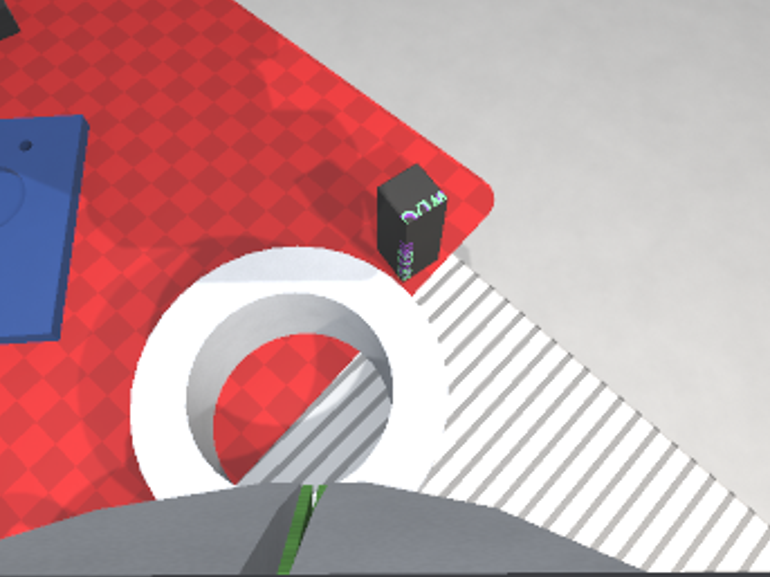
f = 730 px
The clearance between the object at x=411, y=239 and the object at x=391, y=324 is 1.8 cm.
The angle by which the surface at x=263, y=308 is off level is 89 degrees.
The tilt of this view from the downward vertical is 23 degrees.
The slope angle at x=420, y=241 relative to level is 90 degrees.
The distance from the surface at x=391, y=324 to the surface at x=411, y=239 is 4.0 cm.
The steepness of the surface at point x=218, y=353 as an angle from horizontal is 90 degrees.
